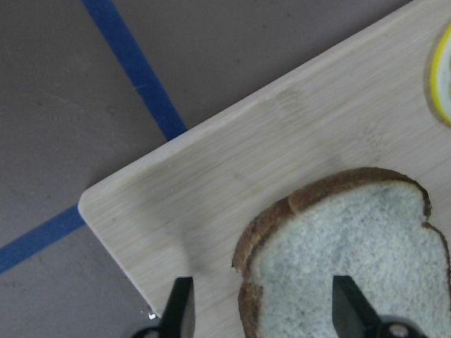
Query: Does the bread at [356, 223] appear on the right-hand side relative to the gripper?
[1] Yes
[2] No
Result: [1]
Query: fingertips to the bread, forward component along the approach axis only?
Result: 0.006 m
